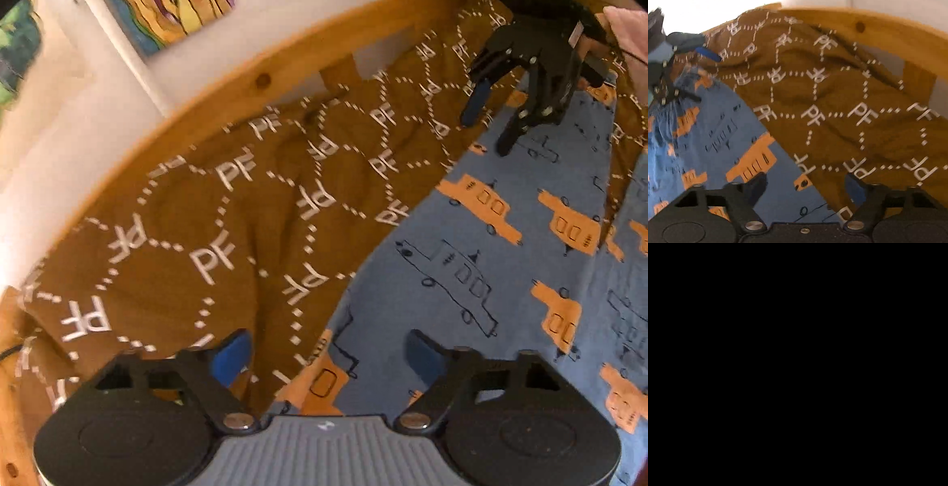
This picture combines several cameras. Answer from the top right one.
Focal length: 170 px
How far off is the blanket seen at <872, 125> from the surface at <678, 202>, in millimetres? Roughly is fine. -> Approx. 215 mm.
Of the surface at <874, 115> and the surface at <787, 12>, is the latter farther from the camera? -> Yes.
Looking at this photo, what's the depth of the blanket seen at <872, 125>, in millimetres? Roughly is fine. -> Approx. 208 mm.
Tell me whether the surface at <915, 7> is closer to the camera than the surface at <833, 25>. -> Yes.
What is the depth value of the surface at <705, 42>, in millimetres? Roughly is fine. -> Approx. 370 mm.
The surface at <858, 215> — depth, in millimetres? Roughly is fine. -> Approx. 58 mm.
